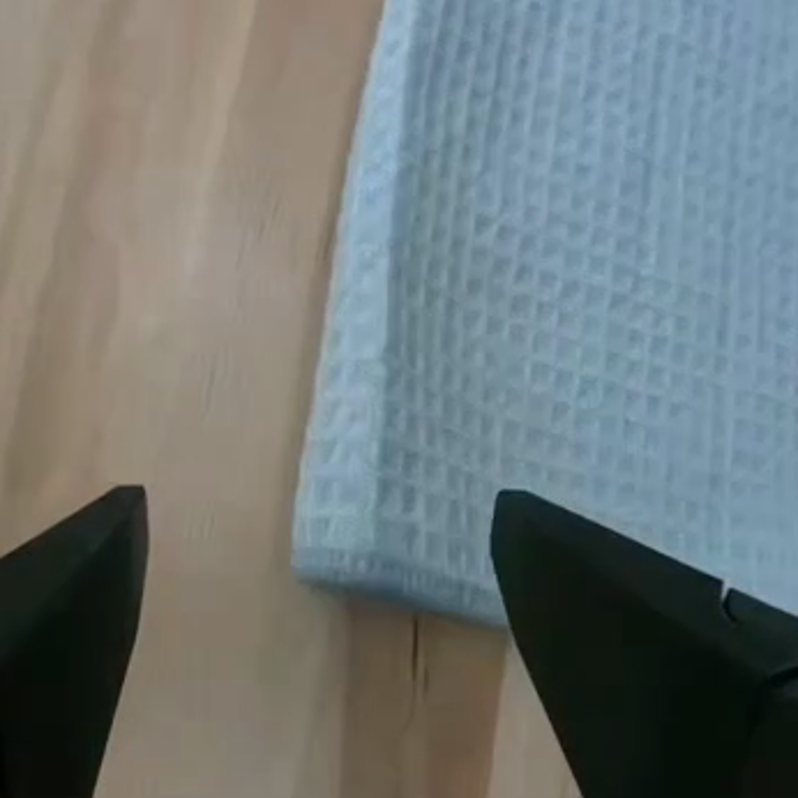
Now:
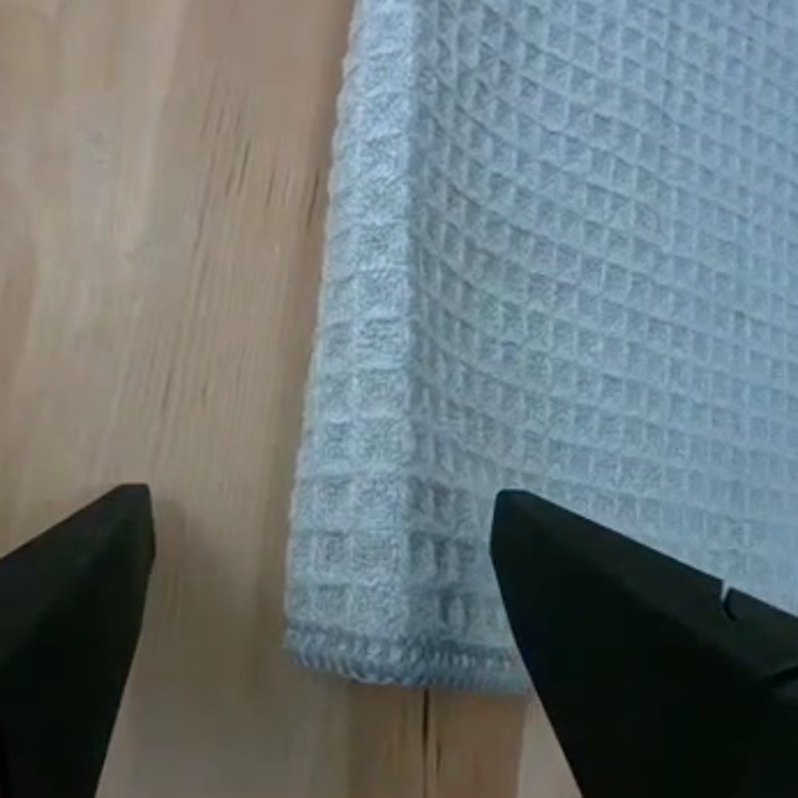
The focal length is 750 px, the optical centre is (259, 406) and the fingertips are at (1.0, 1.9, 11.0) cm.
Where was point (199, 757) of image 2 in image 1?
[218, 673]
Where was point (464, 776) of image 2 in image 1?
[448, 699]
